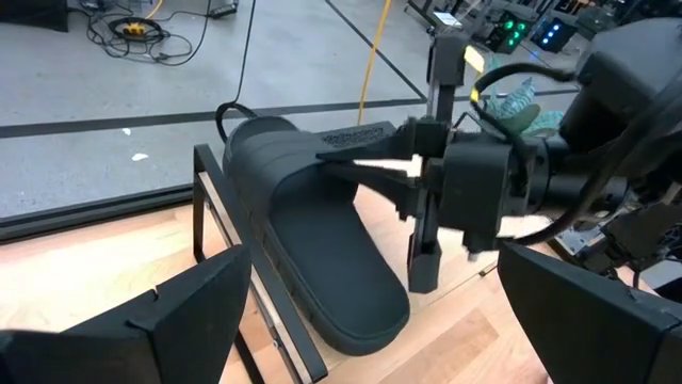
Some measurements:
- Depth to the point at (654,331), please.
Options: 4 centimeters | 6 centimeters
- 6 centimeters
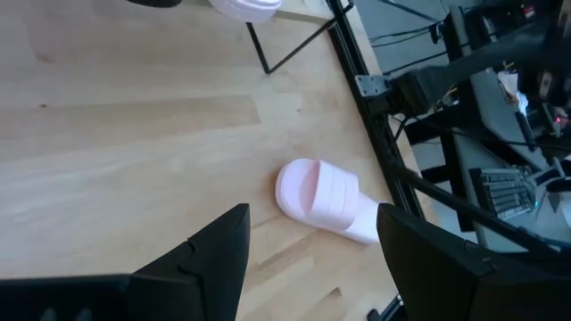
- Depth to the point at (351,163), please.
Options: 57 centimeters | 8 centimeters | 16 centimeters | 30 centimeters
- 57 centimeters
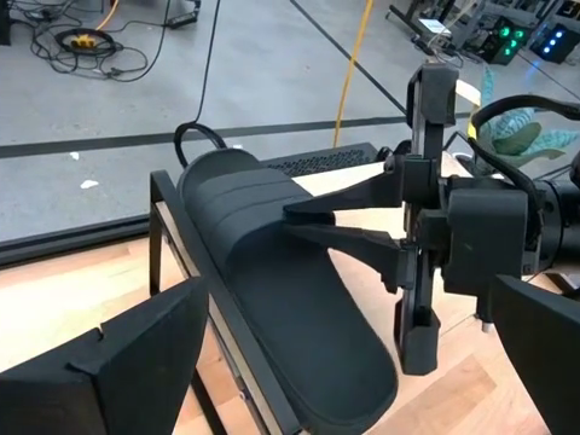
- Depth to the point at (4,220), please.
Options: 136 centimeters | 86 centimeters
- 136 centimeters
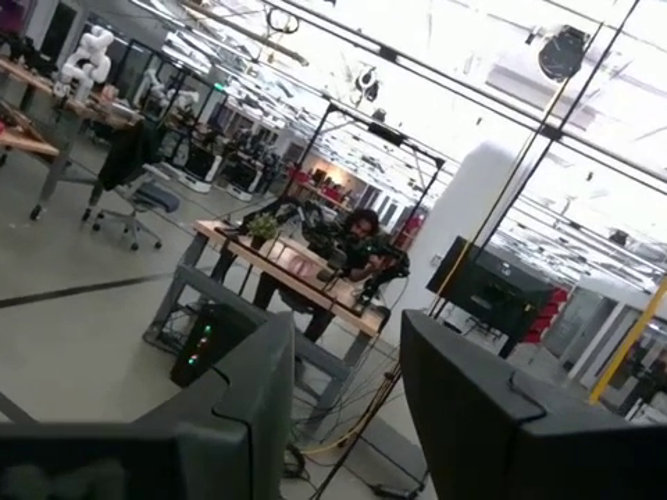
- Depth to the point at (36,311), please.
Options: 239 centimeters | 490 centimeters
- 239 centimeters
